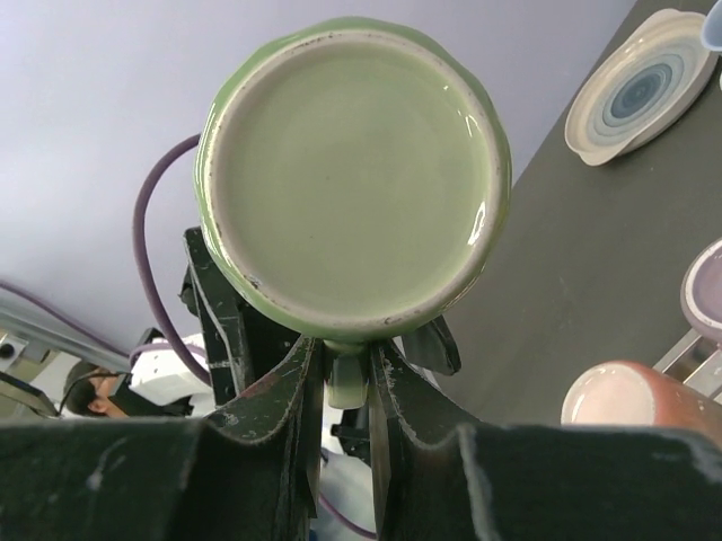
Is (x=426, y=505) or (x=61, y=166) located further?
(x=61, y=166)

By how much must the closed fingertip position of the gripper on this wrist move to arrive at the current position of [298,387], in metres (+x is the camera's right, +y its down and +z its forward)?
(-0.009, 0.003, -0.057)

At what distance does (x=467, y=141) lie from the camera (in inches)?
4.11

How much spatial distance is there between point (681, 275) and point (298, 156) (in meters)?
0.419

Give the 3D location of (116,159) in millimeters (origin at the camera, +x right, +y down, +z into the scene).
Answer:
(-372, -175, 668)

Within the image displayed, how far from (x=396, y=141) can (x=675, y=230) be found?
1.413ft

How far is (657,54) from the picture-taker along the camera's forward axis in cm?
53.5

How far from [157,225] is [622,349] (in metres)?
0.659

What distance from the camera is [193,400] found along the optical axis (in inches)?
19.73

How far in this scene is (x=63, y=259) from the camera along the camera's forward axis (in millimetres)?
711

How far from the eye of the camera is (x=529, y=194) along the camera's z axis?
67.1 centimetres

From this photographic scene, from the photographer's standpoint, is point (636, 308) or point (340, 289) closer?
point (340, 289)

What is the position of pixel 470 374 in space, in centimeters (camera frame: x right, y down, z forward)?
(14.9, 13.6, 59.6)

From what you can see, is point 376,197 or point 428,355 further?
point 428,355

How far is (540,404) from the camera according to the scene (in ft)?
1.530

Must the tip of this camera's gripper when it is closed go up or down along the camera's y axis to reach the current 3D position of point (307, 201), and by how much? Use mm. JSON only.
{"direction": "up", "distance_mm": 37}

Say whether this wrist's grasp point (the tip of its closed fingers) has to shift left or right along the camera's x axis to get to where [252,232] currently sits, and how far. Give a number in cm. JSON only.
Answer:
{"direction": "left", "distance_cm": 2.2}

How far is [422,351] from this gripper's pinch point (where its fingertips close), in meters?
0.080

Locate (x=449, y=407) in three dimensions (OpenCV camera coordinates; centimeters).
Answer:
(1.6, 2.5, 8.2)

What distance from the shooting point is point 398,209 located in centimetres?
10.5

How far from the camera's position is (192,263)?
233 mm

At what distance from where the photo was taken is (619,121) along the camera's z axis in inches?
21.41

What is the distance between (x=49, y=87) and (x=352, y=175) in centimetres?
71.9

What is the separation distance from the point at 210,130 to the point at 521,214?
63.2 centimetres

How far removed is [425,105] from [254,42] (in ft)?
2.086

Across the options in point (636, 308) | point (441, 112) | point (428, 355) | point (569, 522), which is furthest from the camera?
point (636, 308)

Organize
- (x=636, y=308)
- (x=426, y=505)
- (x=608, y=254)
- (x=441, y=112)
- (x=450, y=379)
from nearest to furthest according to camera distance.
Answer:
(x=426, y=505), (x=441, y=112), (x=636, y=308), (x=608, y=254), (x=450, y=379)
